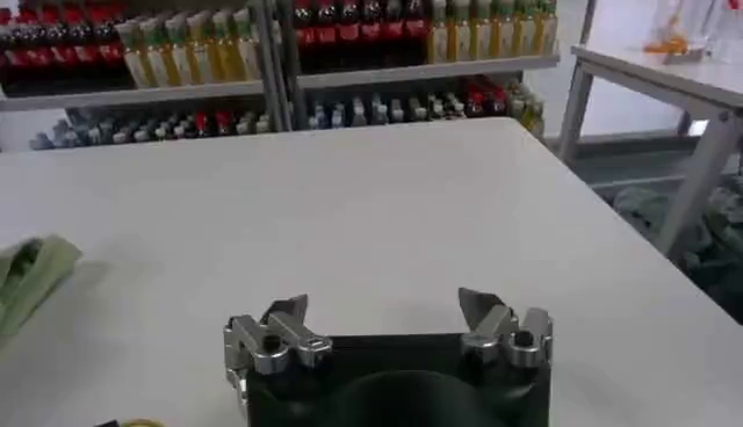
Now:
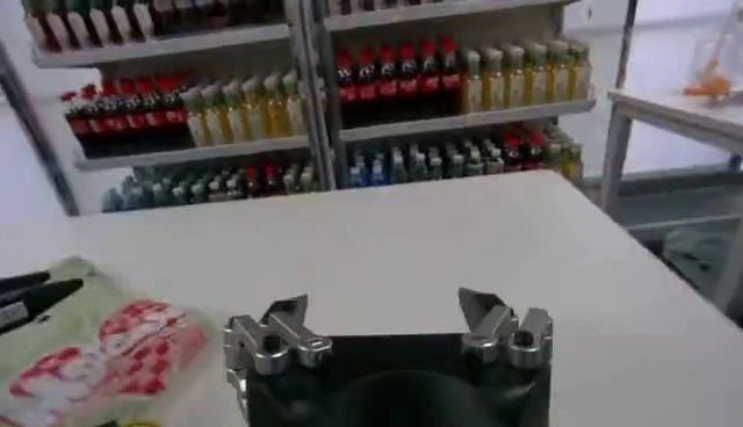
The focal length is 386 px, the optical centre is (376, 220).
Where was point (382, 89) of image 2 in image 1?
[343, 33]
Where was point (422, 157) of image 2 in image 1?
[384, 108]
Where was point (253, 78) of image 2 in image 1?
[200, 12]
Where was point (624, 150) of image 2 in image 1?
[583, 109]
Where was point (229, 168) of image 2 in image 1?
[176, 115]
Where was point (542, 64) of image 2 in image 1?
[510, 14]
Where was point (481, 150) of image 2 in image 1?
[444, 104]
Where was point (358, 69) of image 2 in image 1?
[316, 9]
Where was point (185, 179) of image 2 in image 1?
[127, 124]
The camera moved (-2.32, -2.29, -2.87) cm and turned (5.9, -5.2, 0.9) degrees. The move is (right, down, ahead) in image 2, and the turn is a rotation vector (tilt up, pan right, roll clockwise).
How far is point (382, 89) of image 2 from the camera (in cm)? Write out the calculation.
Same point in image 1: (343, 33)
Lens distortion: small
With the camera's turn undone = (343, 33) rotated by (-5.9, 5.2, -0.9) degrees = (376, 81)
Disparity in y = 81 − 89 = -8 px, too small to triangulate
Depth ≈ 132.0 cm
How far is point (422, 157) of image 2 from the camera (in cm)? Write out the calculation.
Same point in image 1: (384, 108)
Lens distortion: small
With the camera's turn undone = (384, 108) rotated by (-5.9, 5.2, -0.9) degrees = (417, 149)
Disparity in y = 149 − 157 = -8 px, too small to triangulate
Depth ≈ 139.5 cm
